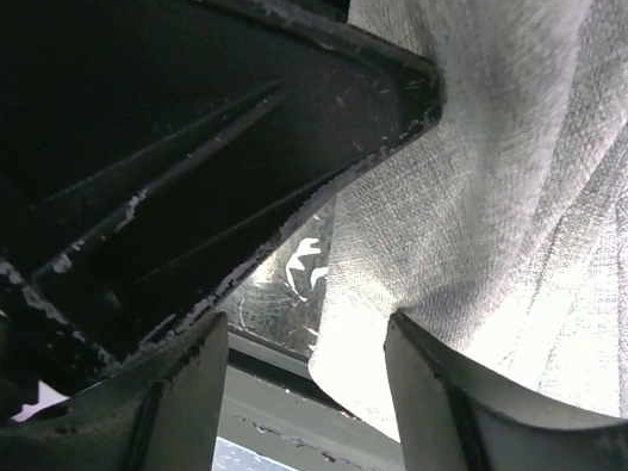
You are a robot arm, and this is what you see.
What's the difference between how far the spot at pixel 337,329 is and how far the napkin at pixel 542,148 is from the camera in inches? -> roughly 2.5 in
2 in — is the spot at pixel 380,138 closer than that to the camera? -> no
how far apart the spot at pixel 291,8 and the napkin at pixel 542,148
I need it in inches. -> roughly 2.6 in
